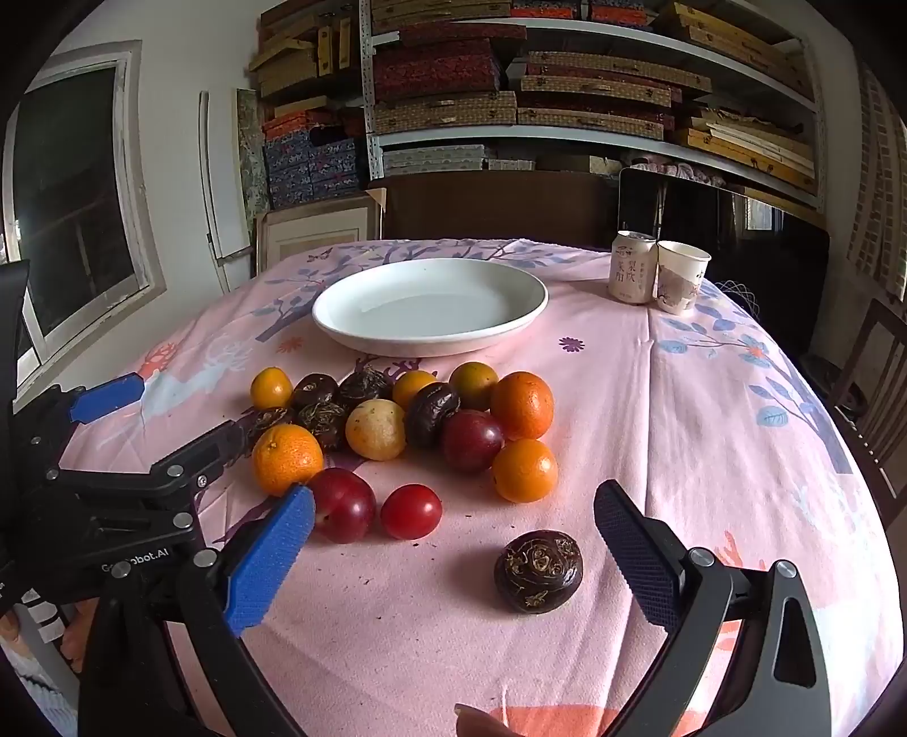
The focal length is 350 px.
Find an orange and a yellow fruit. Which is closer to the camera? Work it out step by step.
Orange: at (288, 456), depth ≈ 18.0 cm
Yellow fruit: at (376, 433), depth ≈ 20.9 cm
Depths: 18.0 < 20.9
Closer: orange
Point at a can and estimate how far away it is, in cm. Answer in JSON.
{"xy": [634, 254], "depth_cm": 37.4}
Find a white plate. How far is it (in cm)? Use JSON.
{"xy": [423, 308], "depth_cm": 40.3}
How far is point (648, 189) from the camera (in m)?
0.876
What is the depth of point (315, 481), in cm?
16.4
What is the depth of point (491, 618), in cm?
13.4
